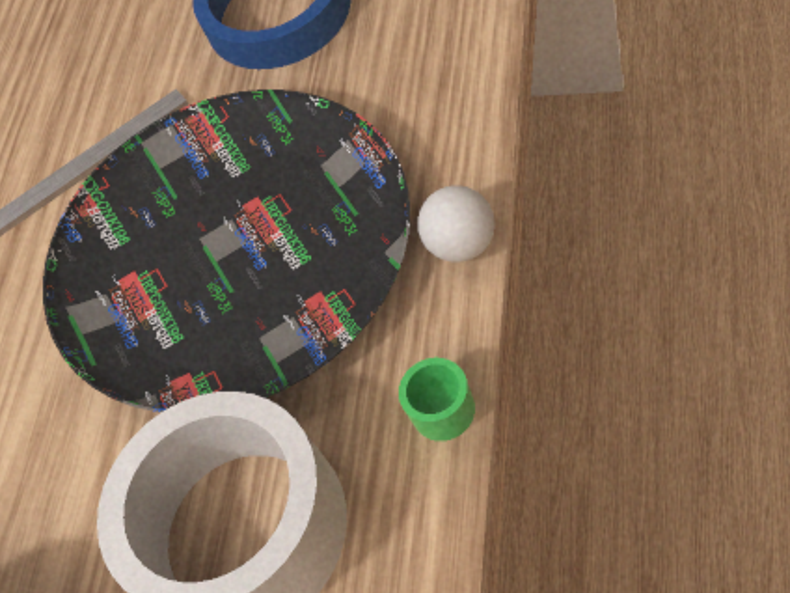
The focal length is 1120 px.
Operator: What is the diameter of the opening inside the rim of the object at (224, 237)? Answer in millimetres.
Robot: 202 mm
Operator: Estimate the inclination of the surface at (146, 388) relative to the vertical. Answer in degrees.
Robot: 65°
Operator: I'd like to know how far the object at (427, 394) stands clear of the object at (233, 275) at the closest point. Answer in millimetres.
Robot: 37 mm
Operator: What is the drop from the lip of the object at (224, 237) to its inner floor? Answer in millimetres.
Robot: 17 mm
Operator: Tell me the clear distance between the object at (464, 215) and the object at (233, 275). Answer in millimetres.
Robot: 5 mm
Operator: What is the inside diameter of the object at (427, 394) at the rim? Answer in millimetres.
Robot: 26 mm
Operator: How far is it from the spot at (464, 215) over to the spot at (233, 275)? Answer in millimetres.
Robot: 138 mm
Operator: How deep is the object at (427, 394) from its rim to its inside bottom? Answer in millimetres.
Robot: 19 mm
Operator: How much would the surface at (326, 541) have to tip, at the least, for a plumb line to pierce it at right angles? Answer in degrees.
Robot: 90°
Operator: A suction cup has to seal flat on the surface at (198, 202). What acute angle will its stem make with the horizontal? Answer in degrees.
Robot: 90°
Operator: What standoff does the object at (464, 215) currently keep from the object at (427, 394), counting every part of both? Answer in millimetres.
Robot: 60 mm
